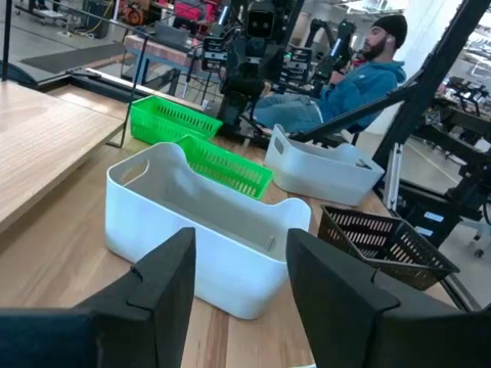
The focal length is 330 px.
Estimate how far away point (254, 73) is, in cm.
59.8
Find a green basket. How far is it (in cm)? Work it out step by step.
Position in the image: (164, 121)
Edge pixels: (131, 120), (216, 120)
Size in pixels = 216 − 131 = 85 px
Actual size ≈ 15.7 cm
Distance = focal length × actual size ÷ size in pixels = 330 × 15.7 ÷ 85 = 61.0 cm
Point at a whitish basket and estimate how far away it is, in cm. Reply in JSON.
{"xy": [149, 216], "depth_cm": 29.5}
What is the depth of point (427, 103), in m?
0.68
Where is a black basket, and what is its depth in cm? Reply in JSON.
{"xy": [380, 239], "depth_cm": 51.0}
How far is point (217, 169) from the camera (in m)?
0.53
